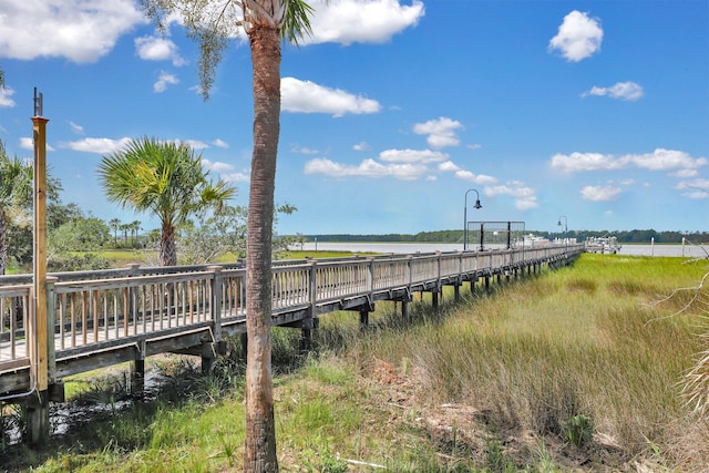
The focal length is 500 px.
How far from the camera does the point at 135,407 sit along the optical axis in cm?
767

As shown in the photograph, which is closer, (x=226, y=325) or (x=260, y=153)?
(x=260, y=153)

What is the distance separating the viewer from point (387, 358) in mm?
10367

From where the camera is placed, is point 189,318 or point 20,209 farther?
point 20,209

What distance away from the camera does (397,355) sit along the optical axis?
413 inches

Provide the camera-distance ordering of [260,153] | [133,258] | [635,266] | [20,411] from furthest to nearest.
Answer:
[635,266] > [133,258] > [20,411] > [260,153]

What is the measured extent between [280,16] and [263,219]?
2.08 m

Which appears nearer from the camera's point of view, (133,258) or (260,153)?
(260,153)

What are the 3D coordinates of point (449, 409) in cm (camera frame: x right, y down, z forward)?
(150, 273, 794)

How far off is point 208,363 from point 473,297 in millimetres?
13659

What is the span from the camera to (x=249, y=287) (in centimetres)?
510

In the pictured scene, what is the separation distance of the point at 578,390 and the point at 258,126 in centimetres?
638

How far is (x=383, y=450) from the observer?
6.24 metres

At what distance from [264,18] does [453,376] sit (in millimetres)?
6644

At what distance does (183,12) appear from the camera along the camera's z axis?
579 cm

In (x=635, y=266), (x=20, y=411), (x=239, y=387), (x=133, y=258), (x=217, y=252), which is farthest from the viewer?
(x=635, y=266)

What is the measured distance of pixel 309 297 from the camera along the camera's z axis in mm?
10961

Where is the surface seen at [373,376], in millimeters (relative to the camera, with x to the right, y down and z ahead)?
(365, 2629, 9469)

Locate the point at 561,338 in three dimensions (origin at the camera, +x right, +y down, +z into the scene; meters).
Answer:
(4.70, 2.32, 11.45)

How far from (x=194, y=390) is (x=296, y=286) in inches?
117

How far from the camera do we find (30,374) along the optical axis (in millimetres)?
5926

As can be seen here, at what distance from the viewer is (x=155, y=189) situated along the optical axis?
12.1 m

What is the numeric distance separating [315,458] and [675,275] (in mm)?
28614
